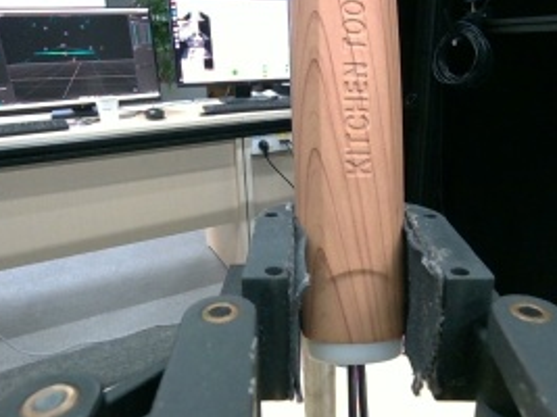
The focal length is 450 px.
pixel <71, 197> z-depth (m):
1.53
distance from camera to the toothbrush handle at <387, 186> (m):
Can't see any toothbrush handle
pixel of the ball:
Ball not visible
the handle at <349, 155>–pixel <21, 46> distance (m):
1.99
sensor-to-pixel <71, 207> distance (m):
1.54
